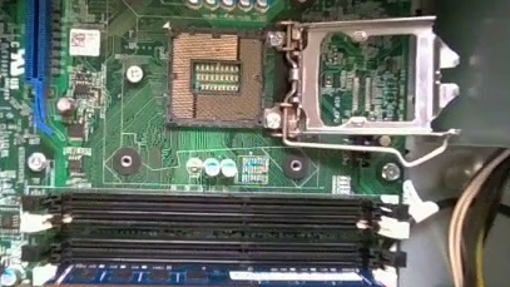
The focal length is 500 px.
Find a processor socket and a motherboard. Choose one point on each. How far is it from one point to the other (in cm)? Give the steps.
Processor socket: pixel (212, 82), depth ≈ 21.7 cm
Motherboard: pixel (113, 134), depth ≈ 21.6 cm
Difference across the image ≈ 4.9 cm
Depth difference = 21.7 − 21.6 = 0.1 cm
Straight-line distance = √(difference across the image² + depth difference²) = √(4.9² + 0.1²) = 4.9 cm
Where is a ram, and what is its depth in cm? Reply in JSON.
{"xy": [214, 276], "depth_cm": 20.4}
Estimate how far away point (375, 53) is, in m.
0.220
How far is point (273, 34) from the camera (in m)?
0.215
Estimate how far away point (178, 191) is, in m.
0.218
